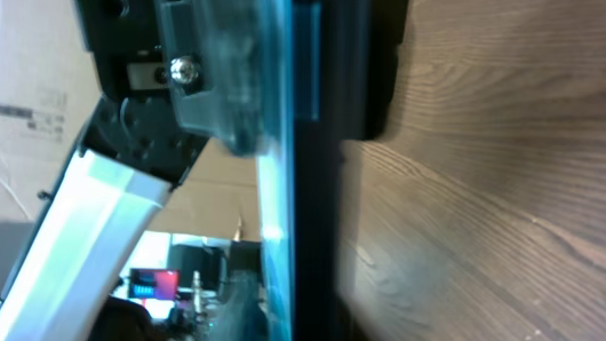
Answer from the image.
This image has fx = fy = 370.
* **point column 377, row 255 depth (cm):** 53
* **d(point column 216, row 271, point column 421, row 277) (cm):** 276
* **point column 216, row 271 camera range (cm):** 298
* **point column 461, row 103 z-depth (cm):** 41
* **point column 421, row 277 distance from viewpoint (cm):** 44
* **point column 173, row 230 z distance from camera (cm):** 90
